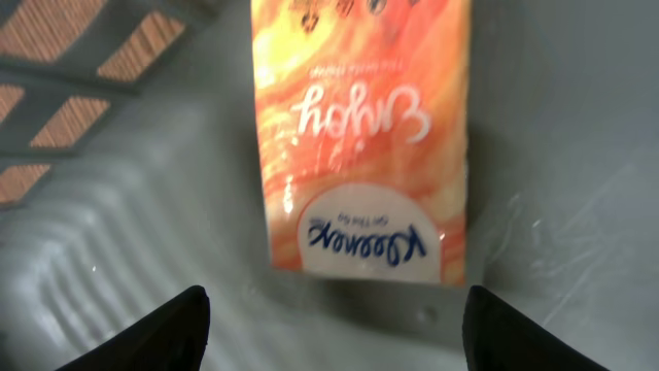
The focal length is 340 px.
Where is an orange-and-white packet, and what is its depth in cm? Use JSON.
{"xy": [362, 60], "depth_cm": 8.0}
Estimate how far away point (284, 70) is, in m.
0.085
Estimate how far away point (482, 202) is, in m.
0.100
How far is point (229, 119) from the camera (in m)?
0.112
